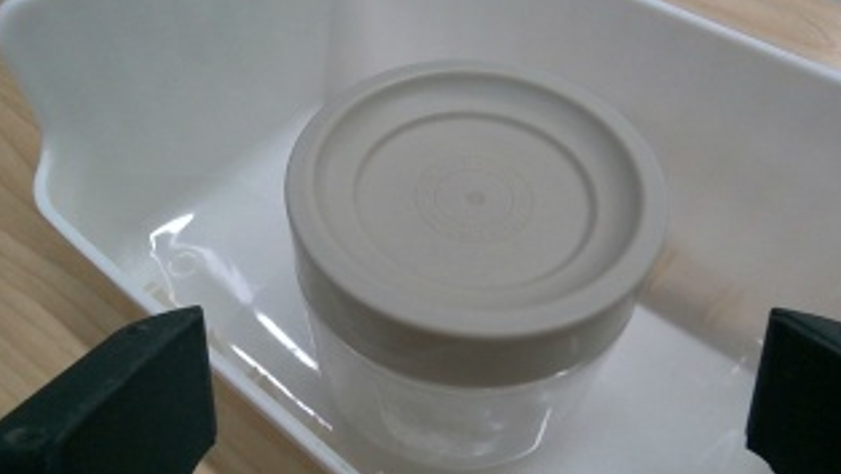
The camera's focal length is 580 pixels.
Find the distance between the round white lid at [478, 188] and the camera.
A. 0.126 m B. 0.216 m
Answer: A.
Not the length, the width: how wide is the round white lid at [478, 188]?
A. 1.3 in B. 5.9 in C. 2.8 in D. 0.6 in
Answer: C.
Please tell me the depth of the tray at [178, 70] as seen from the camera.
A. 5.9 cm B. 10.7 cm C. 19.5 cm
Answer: C.
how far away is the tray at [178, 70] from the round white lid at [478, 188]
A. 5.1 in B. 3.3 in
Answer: A.
